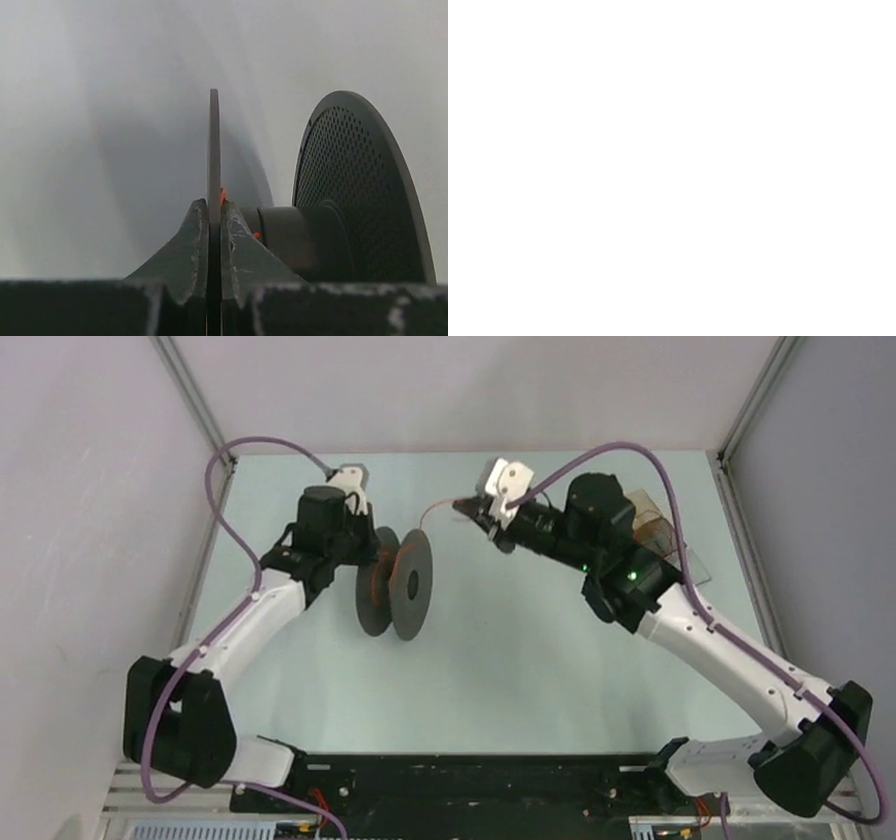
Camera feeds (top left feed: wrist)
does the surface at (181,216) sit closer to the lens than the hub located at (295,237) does No
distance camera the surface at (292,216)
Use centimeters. 19.2 centimeters
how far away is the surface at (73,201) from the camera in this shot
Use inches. 11.4 inches
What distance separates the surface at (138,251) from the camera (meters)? 0.296 meters
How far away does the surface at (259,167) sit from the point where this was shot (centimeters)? 32.2 centimeters
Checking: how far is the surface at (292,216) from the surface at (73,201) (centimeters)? 17.3 centimeters
